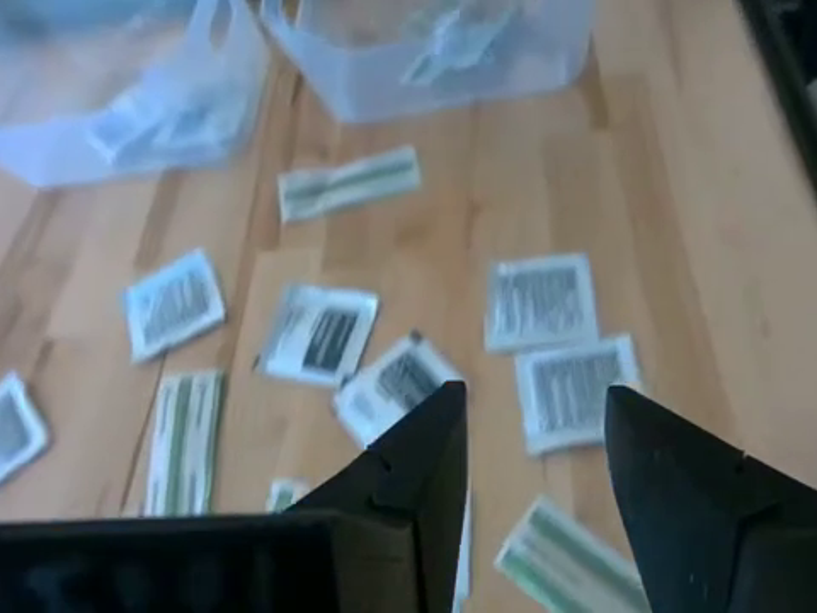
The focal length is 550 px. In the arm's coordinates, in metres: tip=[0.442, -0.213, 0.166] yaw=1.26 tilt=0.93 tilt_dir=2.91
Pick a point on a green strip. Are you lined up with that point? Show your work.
Green strip: at (542, 521)
Where the gripper would land if lowered straight down: (552, 543)
Offset right in the image: about -0.004 m
Offset up in the image: about 0.009 m
Image right, in the arm's axes = (cos(yaw), sin(yaw)) = (cos(1.26), sin(1.26)) = (0.306, 0.952)
Image up, in the arm's axes = (-sin(yaw), cos(yaw)) = (-0.952, 0.306)
Move = offset right * image right + offset up * image up = -0.004 * (0.306, 0.952) + 0.009 * (-0.952, 0.306) = (-0.010, -0.001) m
Target = tip + move = (0.442, -0.213) + (-0.010, -0.001) = (0.432, -0.214) m
Distance to move = sqrt((-0.010)^2 + (-0.001)^2) = 0.010 m
Lined up (within 0.02 m)? 0.010 < 0.02, so yes
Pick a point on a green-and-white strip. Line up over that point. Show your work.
Green-and-white strip: at (189, 392)
Where the gripper would land if lowered straight down: (552, 543)
Offset right in the image: about -0.189 m
Offset up in the image: about 0.079 m
Image right, in the arm's axes = (cos(yaw), sin(yaw)) = (cos(1.26), sin(1.26)) = (0.306, 0.952)
Image up, in the arm's axes = (-sin(yaw), cos(yaw)) = (-0.952, 0.306)
Move = offset right * image right + offset up * image up = -0.189 * (0.306, 0.952) + 0.079 * (-0.952, 0.306) = (-0.133, -0.156) m
Target = tip + move = (0.442, -0.213) + (-0.133, -0.156) = (0.309, -0.369) m
Distance to move = sqrt((-0.133)^2 + (-0.156)^2) = 0.205 m
Lined up before moving (within 0.02 m)? 0.205 >= 0.02, so no
